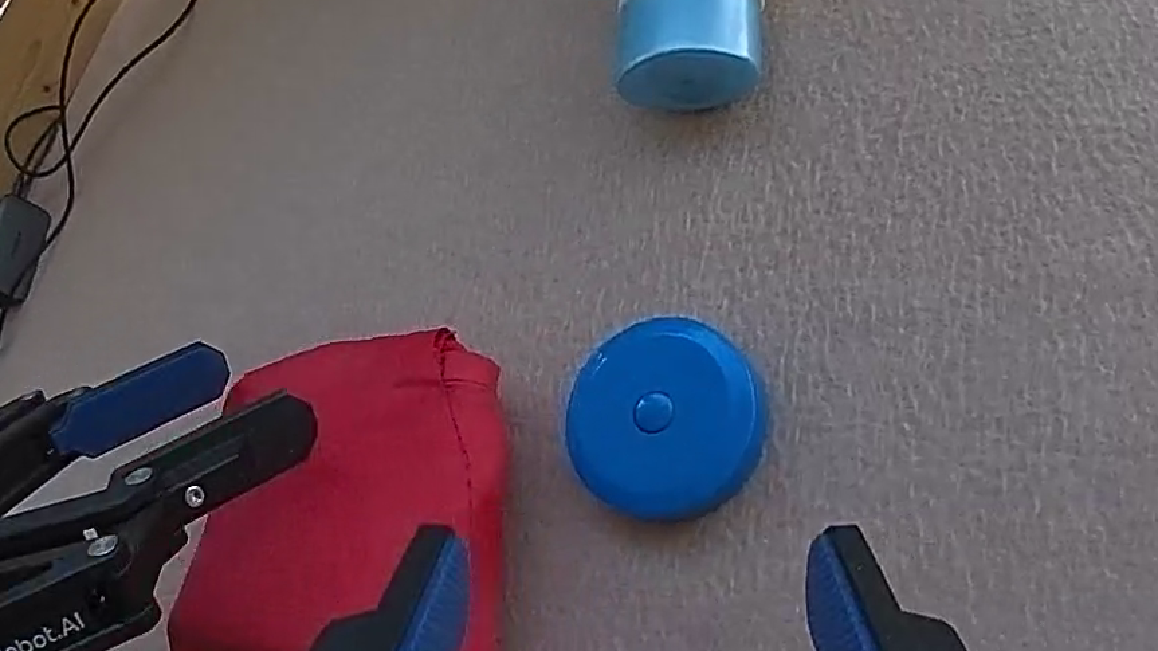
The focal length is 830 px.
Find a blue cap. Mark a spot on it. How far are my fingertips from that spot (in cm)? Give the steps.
Where the fingertips would meet: pixel (643, 559), depth ≈ 12.9 cm
Blue cap: pixel (664, 415), depth ≈ 19.8 cm
Forward = object depth − fingertip depth = 19.8 − 12.9 = 6.9 cm
Right of the fingertips ≈ 0.6 cm
Down from the fingertips ≈ -1.6 cm
Straight-line distance = √(forward² + right² + down²) = √(6.9² + 0.6² + (-1.6)²) = 7.1 cm
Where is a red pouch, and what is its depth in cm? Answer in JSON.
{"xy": [411, 451], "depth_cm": 20.7}
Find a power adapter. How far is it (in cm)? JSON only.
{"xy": [15, 227], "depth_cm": 42.6}
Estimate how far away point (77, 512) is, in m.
0.145
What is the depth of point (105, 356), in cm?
35.5
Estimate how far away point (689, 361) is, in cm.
20.0
